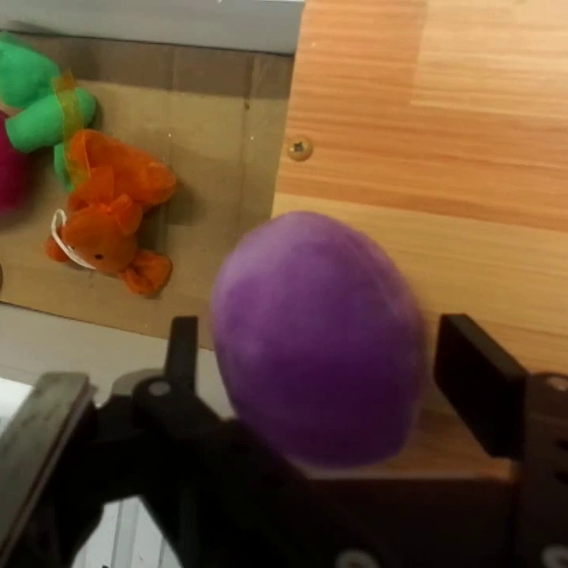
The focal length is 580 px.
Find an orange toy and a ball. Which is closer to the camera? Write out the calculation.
Orange toy: pixel (125, 182), depth: about 27.6 cm
Ball: pixel (318, 324), depth: about 13.7 cm
Compare the depths: 13.7 < 27.6
Answer: ball
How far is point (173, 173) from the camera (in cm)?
28.1
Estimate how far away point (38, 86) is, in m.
0.286
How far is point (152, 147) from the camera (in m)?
0.301
